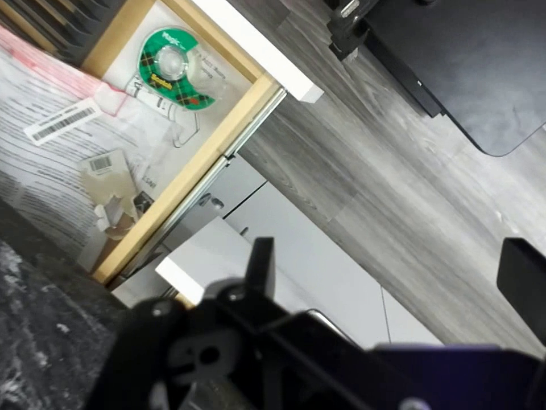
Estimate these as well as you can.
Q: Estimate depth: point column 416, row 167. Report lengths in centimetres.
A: 114.5 centimetres
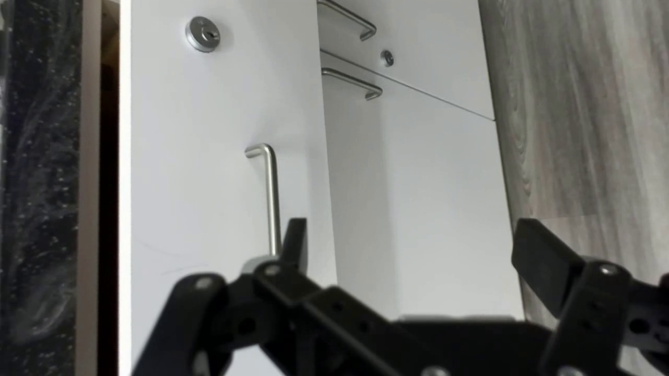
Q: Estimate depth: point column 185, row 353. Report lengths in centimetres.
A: 8.2 centimetres
